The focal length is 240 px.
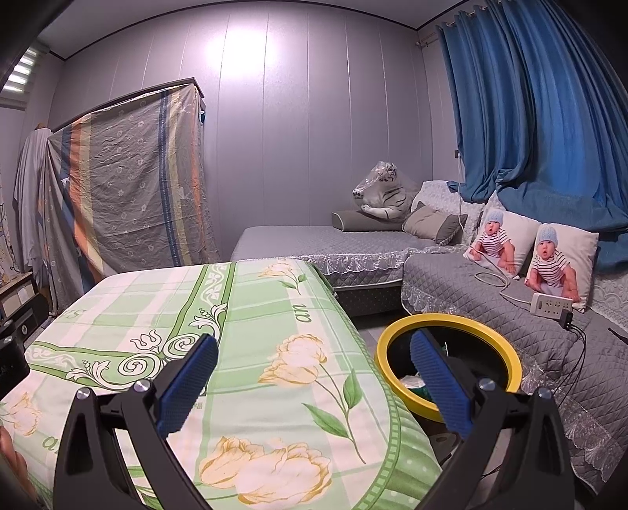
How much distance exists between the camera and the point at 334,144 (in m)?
1.978

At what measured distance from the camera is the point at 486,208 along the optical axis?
130.1 centimetres

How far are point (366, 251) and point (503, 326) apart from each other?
2.771ft

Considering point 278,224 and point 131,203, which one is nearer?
point 131,203

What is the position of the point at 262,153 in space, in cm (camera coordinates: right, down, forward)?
(-43.9, -97.2, 186.8)

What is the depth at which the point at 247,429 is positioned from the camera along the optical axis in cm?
19.2

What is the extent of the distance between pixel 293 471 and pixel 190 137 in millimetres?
1716

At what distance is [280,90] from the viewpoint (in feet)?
5.607

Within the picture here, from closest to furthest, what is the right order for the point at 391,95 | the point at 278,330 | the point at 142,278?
1. the point at 278,330
2. the point at 142,278
3. the point at 391,95

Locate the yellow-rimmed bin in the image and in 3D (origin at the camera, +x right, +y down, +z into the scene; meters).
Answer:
(506, 349), at (0.357, 0.153, 0.321)

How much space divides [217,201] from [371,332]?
160.5cm

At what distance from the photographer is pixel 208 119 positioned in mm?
1649

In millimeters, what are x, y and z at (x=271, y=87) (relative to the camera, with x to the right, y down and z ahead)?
(-377, -1599, 1681)

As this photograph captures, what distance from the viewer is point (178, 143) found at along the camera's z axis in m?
1.234

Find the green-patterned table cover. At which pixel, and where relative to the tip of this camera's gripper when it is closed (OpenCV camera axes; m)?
(251,322), offset (-0.109, 0.058, 0.271)

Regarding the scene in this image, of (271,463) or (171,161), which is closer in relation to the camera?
(271,463)

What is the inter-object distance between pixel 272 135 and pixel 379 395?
208.9 centimetres

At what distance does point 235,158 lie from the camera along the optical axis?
1.827m

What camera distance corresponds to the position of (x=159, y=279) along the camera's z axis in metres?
0.586
